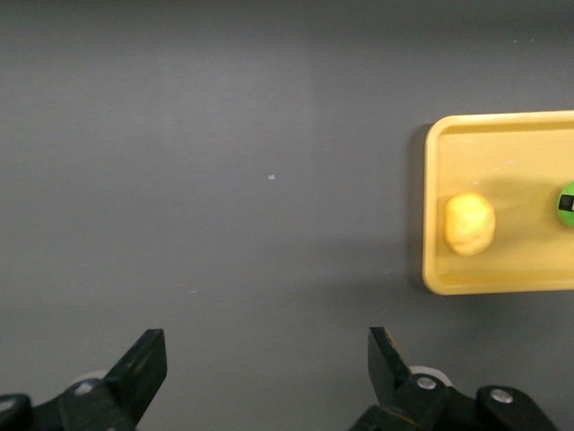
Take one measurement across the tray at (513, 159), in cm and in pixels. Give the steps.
Real size ~ 26.4 cm
Edge pixels: (498, 114), (498, 292)
Apparent size = 292 - 114 = 178 px
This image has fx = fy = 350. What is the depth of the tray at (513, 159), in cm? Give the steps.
Distance from the camera = focal length * real size / apparent size = 350 * 26.4 / 178 = 51.9 cm
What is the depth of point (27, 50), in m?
0.50
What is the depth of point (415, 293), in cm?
55.5
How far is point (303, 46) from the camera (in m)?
0.50
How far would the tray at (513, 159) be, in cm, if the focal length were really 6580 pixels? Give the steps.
Distance from the camera = focal length * real size / apparent size = 6580 * 26.4 / 178 = 975.9 cm
